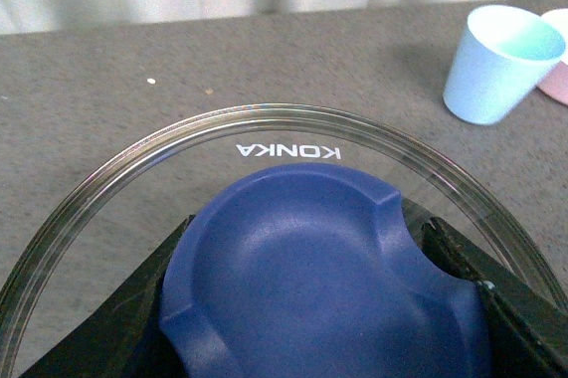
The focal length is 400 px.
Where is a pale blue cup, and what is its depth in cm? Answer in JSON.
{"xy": [508, 72], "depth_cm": 30.3}
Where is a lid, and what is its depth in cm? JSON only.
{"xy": [99, 234], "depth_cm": 13.3}
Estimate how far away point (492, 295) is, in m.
0.072
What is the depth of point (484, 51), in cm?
30.6
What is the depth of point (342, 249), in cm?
8.3
